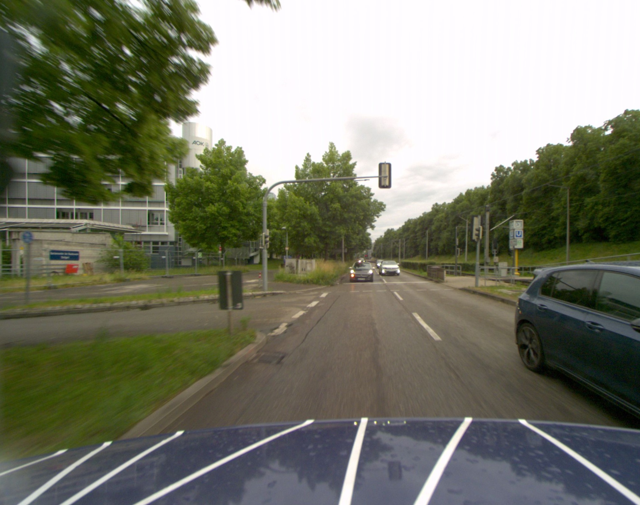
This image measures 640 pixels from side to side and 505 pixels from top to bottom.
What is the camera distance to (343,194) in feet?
83.2

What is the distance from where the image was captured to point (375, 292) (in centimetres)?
1517

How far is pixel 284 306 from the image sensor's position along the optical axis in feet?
39.4

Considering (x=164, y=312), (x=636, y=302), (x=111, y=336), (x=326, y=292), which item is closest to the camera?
(x=636, y=302)

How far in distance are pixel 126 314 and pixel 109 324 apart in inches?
70.1

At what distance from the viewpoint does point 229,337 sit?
6018mm

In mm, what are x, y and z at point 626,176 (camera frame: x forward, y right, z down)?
(30461, 34860, -8691)

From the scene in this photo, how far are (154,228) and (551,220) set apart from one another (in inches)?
2357

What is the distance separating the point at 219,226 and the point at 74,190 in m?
34.3

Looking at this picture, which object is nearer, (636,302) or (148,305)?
(636,302)

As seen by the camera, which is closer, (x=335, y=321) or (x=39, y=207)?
(x=335, y=321)

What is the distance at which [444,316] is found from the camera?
841cm

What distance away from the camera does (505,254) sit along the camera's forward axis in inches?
2111

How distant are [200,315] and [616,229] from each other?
4405 centimetres

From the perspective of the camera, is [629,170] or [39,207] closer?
[629,170]

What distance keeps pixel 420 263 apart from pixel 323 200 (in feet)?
51.5

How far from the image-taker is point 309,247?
2805 cm

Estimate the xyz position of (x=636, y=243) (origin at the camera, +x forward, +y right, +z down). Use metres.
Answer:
(29.73, 35.62, -1.15)

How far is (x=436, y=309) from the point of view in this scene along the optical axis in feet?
31.4

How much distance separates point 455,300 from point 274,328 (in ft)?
23.8

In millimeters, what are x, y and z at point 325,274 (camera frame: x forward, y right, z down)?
(19937, 492, 1450)

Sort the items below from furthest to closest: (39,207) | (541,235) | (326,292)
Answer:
(39,207) > (541,235) > (326,292)

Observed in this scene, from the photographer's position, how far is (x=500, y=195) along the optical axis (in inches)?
2285
